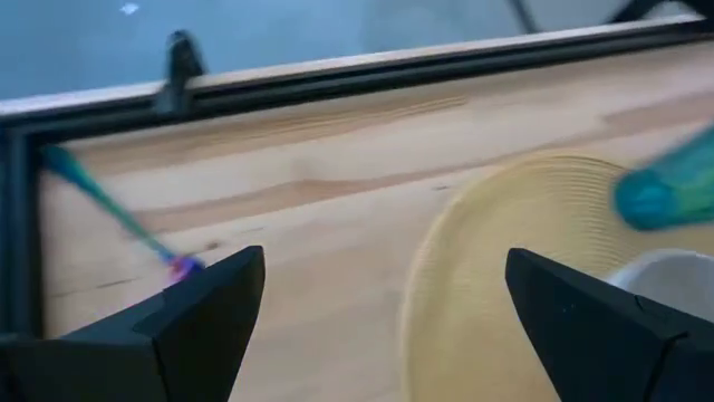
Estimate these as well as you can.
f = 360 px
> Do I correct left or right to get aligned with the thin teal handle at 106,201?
left
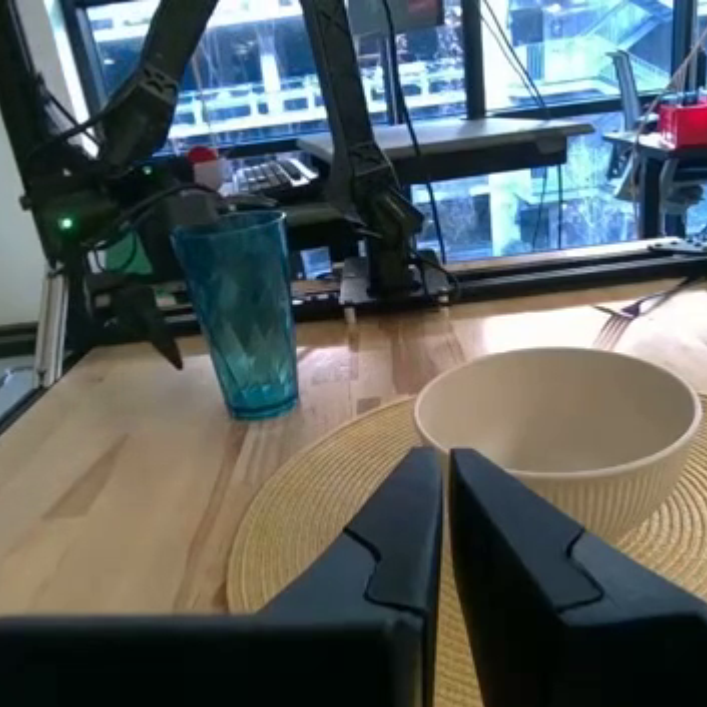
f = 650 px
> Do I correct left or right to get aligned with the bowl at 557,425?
right
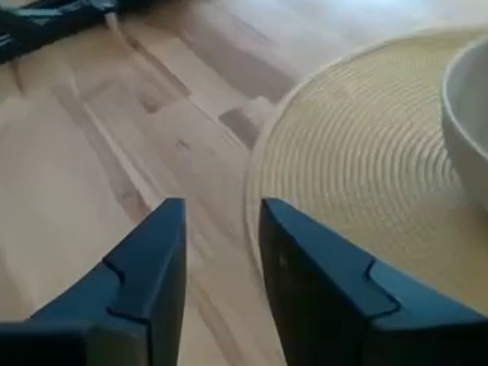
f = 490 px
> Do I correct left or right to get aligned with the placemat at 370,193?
right
